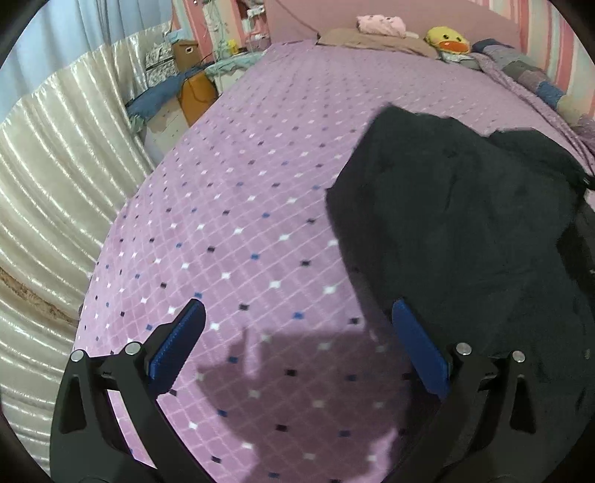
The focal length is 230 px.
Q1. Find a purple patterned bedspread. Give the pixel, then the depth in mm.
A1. column 242, row 222, 285 mm

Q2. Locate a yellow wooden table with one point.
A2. yellow wooden table not found

